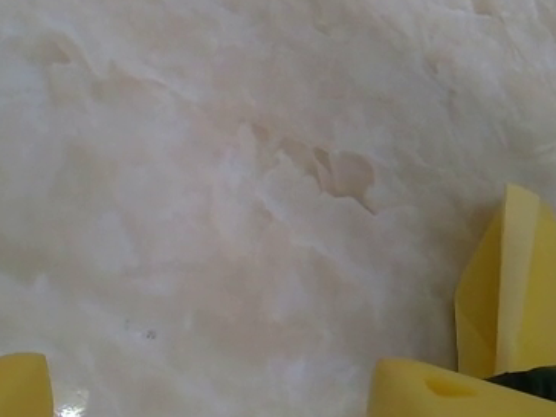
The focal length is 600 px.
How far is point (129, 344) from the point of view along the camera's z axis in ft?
0.71

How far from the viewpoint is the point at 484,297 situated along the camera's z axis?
0.31 m

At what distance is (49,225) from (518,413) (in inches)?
6.62

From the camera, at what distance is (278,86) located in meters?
0.28

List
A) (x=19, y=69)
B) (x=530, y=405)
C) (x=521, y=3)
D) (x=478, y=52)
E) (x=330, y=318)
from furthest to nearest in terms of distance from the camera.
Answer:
1. (x=521, y=3)
2. (x=478, y=52)
3. (x=330, y=318)
4. (x=19, y=69)
5. (x=530, y=405)

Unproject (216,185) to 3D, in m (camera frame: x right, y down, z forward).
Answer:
(-0.026, -0.010, 0.251)

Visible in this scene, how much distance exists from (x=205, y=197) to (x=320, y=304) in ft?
0.24

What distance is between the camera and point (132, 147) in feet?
0.75

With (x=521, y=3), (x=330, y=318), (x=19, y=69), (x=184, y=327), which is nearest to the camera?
(x=19, y=69)

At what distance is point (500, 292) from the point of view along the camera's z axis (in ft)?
0.99

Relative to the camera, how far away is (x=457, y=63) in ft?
1.24

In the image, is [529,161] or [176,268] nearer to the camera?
[176,268]

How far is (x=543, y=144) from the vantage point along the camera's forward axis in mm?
419

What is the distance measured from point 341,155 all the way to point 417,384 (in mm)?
222

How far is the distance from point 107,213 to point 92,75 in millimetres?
54

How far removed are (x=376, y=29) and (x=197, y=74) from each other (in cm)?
12.6

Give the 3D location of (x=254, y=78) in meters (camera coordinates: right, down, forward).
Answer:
(-0.011, -0.060, 0.274)

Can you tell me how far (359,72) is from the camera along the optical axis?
0.32 metres

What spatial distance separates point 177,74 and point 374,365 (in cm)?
15.9

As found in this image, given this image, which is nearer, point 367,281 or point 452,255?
point 367,281

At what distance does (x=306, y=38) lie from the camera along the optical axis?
0.30 meters

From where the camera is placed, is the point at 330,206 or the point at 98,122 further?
the point at 330,206

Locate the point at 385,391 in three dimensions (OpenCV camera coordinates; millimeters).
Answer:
(15, 26, 91)
